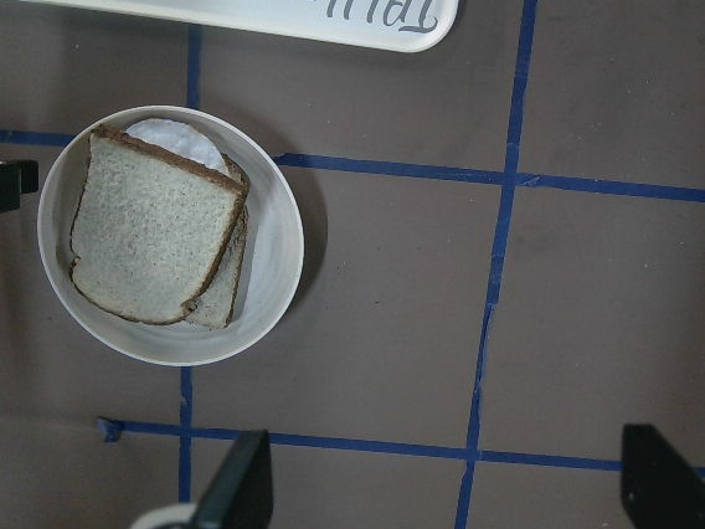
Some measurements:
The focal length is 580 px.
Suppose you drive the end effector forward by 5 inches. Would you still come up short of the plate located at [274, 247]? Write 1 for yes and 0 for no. 1
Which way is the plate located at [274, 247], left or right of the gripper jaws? Should be left.
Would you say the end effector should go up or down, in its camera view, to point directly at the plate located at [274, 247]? The answer is up.
